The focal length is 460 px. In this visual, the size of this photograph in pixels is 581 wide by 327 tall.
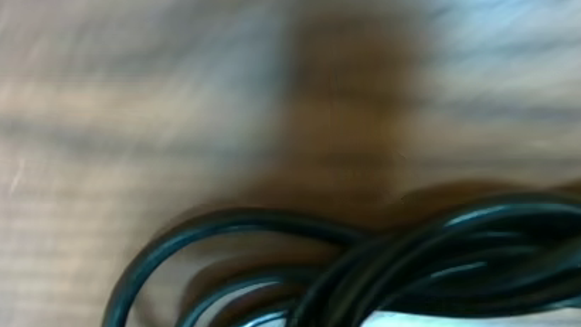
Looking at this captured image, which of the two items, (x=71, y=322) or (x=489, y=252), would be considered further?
(x=71, y=322)

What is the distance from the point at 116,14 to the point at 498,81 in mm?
71

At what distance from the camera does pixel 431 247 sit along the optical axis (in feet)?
0.29

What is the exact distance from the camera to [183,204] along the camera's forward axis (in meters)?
0.10

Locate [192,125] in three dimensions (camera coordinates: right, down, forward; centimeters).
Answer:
(-1.9, -0.7, 9.3)

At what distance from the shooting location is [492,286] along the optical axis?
88 millimetres

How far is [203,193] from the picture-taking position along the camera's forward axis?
0.10 metres

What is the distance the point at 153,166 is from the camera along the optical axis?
0.318ft

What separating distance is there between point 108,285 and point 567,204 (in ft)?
0.33

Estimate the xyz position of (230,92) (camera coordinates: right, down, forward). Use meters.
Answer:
(-0.011, -0.013, 0.090)

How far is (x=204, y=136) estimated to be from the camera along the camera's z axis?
0.09 metres

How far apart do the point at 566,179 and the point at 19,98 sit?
0.358ft

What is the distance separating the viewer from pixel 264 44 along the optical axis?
0.09 meters

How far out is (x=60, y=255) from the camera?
4.20 inches

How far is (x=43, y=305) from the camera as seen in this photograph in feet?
0.37

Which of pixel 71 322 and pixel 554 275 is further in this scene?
pixel 71 322

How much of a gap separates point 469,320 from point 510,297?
0.01 m

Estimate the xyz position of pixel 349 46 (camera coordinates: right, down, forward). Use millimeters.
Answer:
(11, -21, 84)

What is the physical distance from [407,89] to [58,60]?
0.07m
